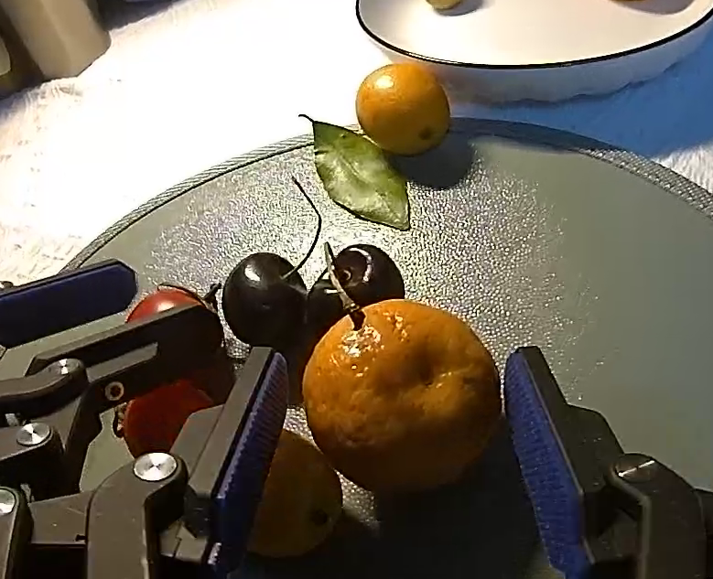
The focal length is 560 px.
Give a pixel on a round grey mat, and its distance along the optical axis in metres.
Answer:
(678, 273), 0.143 metres

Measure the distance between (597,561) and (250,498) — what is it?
53 mm

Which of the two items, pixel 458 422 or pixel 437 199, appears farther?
pixel 437 199

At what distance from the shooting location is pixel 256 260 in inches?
6.58

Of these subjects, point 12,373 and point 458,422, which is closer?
point 458,422

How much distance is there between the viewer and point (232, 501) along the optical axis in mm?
80

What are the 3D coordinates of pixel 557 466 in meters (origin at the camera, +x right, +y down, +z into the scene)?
(0.031, 0.029, 0.082)

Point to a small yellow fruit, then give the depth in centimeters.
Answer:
[294,498], 11.6 centimeters

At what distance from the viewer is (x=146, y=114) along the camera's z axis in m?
0.29

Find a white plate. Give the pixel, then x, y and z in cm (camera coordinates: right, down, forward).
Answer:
(541, 45), at (8.1, -10.7, 22.3)

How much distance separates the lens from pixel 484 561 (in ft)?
0.39

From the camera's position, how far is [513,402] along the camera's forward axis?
0.11 m

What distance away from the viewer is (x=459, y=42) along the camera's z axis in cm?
24.0

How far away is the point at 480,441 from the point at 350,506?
4.1cm

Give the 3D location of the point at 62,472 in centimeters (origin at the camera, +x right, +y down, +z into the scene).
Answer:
(-5.4, 3.5, 9.1)

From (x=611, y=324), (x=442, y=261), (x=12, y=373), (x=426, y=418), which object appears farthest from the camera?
(x=12, y=373)

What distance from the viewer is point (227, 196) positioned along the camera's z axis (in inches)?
8.89

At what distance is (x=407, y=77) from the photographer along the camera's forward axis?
0.19 metres

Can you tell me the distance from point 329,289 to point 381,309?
0.115ft

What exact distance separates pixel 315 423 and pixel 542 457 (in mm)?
50
